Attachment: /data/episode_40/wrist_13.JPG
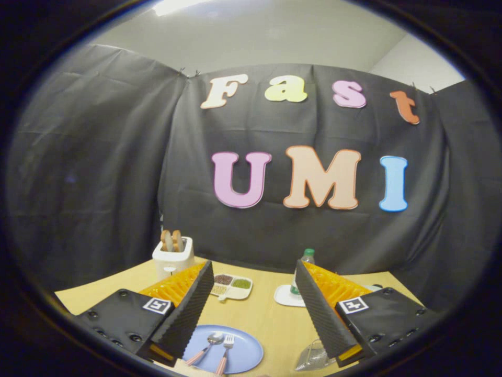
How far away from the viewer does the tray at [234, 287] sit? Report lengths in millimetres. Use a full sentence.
The camera sees the tray at [234, 287] at a depth of 520 millimetres.
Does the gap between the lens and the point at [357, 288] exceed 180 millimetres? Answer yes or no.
no
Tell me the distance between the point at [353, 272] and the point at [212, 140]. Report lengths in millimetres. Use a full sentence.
The point at [353, 272] and the point at [212, 140] are 1075 millimetres apart.
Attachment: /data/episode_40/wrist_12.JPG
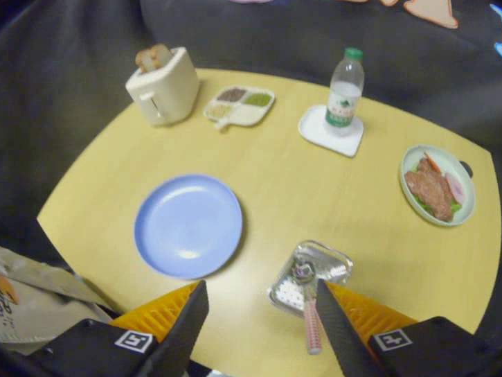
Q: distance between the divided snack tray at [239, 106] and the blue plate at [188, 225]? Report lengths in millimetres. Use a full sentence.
The real-world distance between the divided snack tray at [239, 106] and the blue plate at [188, 225] is approximately 355 millimetres.
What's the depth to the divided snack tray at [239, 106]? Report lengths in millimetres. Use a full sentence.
The depth of the divided snack tray at [239, 106] is 539 millimetres.
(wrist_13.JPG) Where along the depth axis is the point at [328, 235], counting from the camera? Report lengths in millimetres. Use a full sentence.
The z-distance from the camera to the point at [328, 235] is 684 millimetres.
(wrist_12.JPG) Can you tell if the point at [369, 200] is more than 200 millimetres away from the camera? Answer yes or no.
yes
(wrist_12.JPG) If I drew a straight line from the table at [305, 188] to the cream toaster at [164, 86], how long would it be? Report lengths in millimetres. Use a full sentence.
The vector from the table at [305, 188] to the cream toaster at [164, 86] has a length of 404 millimetres.
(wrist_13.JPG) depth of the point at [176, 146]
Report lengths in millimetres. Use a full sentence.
Measured from the camera, the point at [176, 146] is 951 millimetres away.
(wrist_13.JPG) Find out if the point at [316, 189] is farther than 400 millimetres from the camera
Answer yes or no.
yes
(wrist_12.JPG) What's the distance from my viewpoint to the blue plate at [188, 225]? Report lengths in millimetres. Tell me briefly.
The blue plate at [188, 225] sits 393 millimetres from the camera.
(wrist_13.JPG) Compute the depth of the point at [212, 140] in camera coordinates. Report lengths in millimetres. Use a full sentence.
The camera is separated from the point at [212, 140] by 897 millimetres.
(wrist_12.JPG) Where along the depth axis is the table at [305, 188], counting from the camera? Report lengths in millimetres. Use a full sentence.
The camera is separated from the table at [305, 188] by 403 millimetres.
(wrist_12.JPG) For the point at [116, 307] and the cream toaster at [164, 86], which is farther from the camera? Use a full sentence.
Between the point at [116, 307] and the cream toaster at [164, 86], the greater distance from the camera belongs to the cream toaster at [164, 86].
